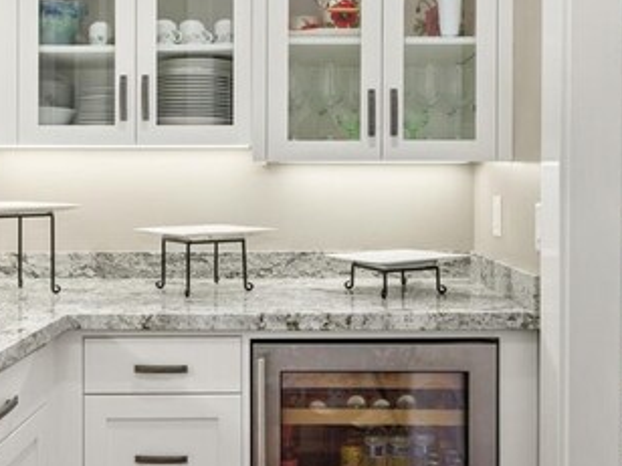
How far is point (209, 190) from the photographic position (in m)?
2.55

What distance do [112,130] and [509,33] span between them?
4.01 feet

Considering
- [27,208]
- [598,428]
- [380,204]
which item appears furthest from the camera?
[380,204]

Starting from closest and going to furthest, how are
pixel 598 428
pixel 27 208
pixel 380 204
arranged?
pixel 598 428 → pixel 27 208 → pixel 380 204

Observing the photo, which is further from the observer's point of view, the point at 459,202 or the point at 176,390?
the point at 459,202

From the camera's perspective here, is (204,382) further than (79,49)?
No

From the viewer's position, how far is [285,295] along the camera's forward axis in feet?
7.09

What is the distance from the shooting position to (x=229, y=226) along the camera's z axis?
96.8 inches

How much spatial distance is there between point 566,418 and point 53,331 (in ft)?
3.93

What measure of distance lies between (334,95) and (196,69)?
44cm

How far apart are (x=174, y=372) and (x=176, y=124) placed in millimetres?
803

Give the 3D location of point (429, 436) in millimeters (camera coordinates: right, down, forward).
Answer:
(303, 523, 1933)

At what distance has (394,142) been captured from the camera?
85.3 inches

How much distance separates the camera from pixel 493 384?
1.87m

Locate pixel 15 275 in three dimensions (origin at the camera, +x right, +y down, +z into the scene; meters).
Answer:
(-1.01, 0.14, 2.50)

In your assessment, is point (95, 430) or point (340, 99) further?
point (340, 99)

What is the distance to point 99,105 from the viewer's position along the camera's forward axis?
2.27 m

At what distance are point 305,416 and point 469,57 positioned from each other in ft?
3.69

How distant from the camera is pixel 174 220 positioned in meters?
2.55

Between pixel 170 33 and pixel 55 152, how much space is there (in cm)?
61

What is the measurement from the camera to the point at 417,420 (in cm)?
192

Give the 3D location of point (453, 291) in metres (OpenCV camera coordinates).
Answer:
(0.42, 0.17, 2.22)

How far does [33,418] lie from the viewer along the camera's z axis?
1686 millimetres
